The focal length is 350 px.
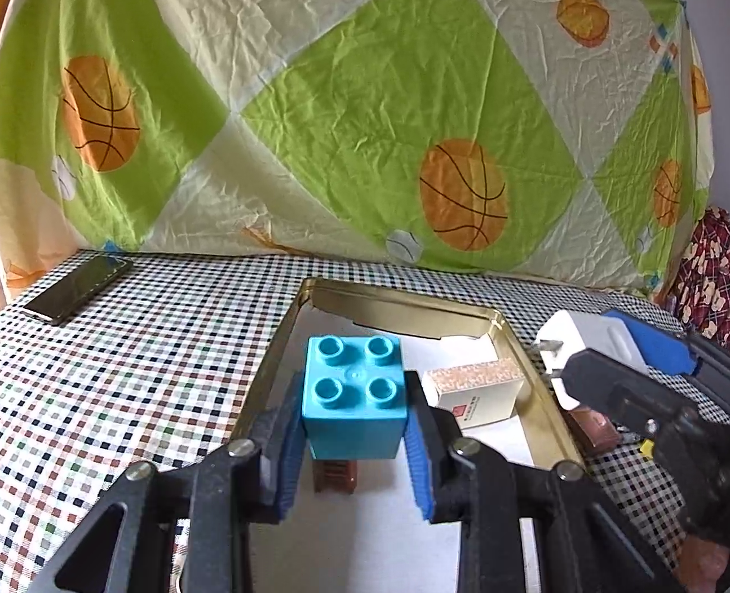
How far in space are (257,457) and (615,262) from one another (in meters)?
0.748

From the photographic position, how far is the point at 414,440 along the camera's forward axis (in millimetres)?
89

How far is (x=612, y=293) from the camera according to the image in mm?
597

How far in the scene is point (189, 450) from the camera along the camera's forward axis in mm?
183

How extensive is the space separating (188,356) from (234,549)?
25.1 cm

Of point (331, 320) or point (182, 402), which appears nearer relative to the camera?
point (182, 402)

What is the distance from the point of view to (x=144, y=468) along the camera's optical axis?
6.3cm

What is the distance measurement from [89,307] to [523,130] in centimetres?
60.4

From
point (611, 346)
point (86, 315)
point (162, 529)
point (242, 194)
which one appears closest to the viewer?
point (162, 529)

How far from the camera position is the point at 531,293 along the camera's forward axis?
0.531 meters

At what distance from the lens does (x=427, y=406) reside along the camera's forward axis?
0.096 meters

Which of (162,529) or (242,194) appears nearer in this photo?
(162,529)

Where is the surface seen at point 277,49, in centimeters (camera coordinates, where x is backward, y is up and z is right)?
(-31.9, 29.0, -10.1)

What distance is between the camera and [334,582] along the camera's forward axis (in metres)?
0.123

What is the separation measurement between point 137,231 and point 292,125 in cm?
24.6

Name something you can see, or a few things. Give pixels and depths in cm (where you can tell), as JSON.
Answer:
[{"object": "small white box", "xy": [474, 392], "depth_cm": 22.2}, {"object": "gold tin tray", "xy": [274, 355], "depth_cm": 24.1}, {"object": "basketball-print sheet", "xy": [365, 107], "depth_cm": 37.7}, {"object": "turquoise toy brick", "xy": [354, 394], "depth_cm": 9.9}, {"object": "charger", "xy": [587, 341]}, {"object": "dark phone", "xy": [77, 290], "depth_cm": 29.5}]

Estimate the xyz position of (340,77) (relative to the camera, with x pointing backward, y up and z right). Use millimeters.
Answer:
(-353, 262, -28)

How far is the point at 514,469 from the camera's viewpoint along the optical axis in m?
0.073
